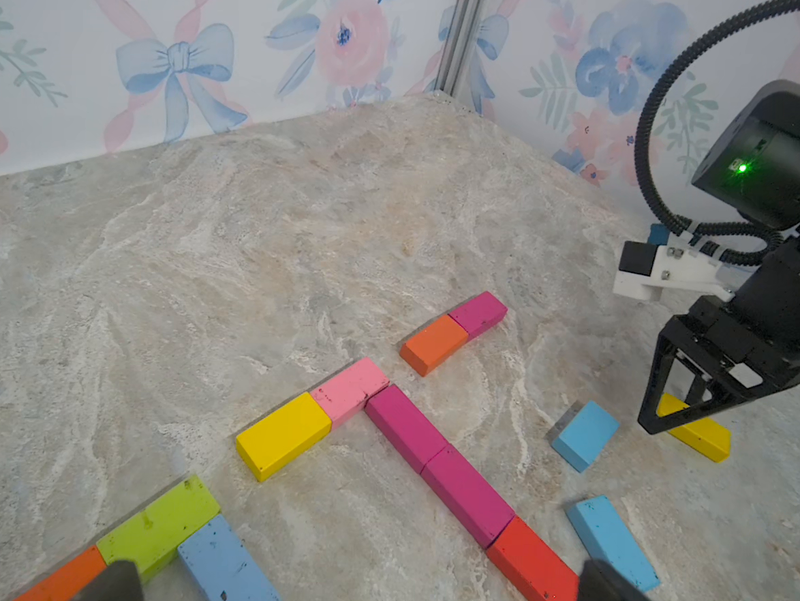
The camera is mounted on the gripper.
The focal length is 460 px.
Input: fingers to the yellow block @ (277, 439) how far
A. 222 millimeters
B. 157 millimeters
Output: A
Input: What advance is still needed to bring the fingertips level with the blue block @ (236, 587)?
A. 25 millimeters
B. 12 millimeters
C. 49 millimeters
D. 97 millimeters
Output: D
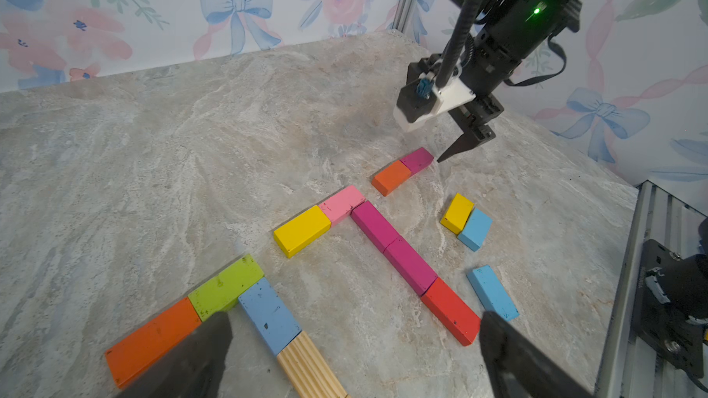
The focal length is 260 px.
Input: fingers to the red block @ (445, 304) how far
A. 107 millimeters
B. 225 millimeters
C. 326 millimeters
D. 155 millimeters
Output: B
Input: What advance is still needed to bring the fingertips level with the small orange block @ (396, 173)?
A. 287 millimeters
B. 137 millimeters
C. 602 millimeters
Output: A
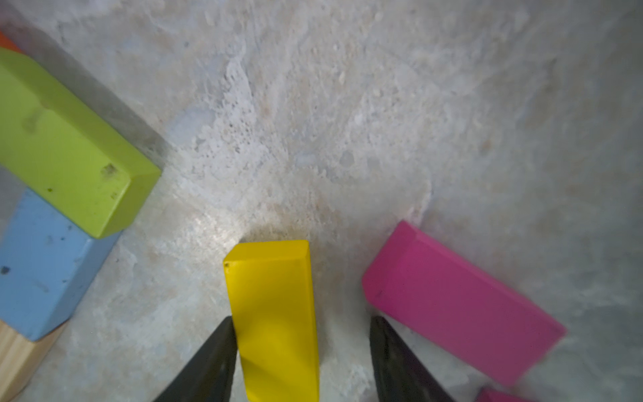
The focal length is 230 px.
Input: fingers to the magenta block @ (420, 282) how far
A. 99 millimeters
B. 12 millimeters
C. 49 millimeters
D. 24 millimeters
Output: C
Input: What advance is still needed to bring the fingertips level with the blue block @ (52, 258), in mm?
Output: 6 millimeters.
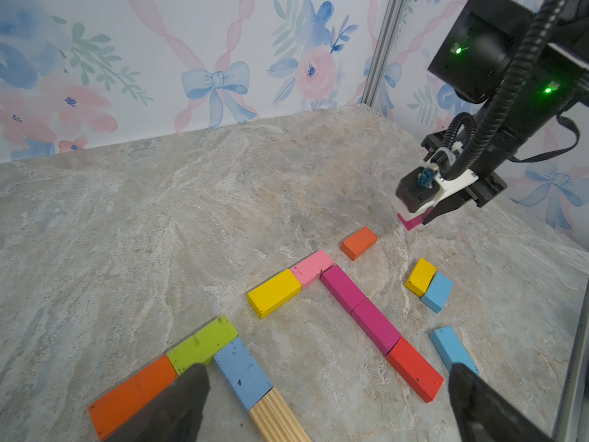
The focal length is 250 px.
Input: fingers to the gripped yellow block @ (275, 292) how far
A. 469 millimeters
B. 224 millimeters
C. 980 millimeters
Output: B
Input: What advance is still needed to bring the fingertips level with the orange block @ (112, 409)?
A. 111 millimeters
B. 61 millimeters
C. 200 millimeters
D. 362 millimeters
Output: B
